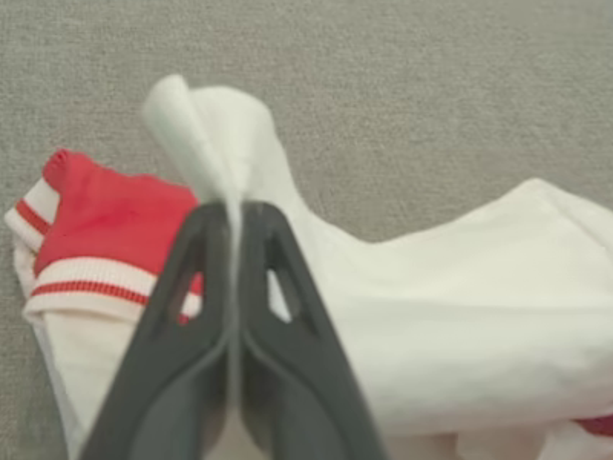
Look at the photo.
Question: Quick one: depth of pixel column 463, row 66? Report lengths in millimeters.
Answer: 324 millimeters.

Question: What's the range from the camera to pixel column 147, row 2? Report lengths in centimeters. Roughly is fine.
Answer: 30 centimeters.

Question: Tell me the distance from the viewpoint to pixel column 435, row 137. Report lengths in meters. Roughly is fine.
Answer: 0.28 meters.

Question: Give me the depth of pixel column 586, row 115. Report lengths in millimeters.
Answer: 318 millimeters.

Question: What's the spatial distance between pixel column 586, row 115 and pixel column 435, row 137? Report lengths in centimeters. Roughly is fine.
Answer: 7 centimeters.

